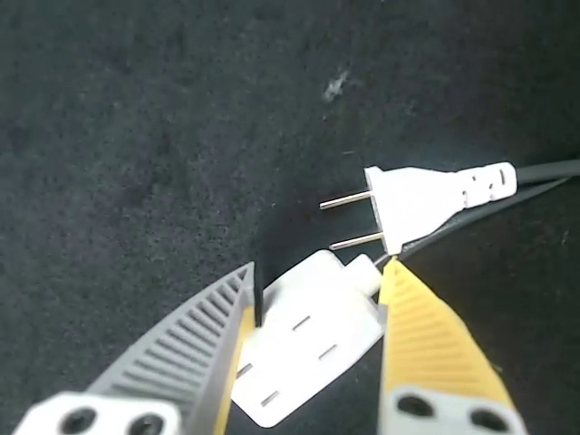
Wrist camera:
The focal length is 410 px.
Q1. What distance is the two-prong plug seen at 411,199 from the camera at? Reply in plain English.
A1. From the viewpoint of this photo, the two-prong plug seen at 411,199 is 113 millimetres away.

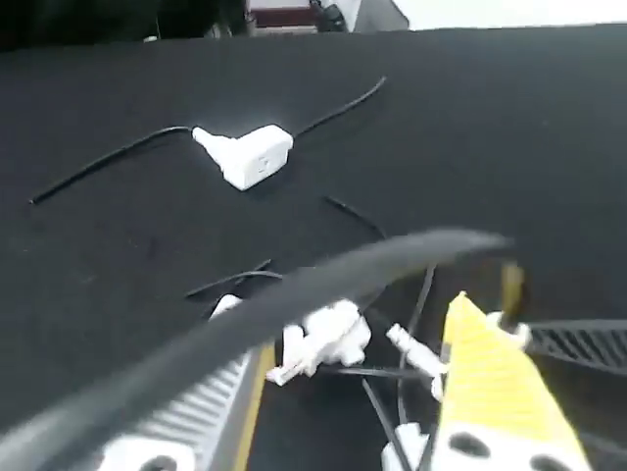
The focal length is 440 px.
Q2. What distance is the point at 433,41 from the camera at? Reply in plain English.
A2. From the viewpoint of this photo, the point at 433,41 is 468 millimetres away.

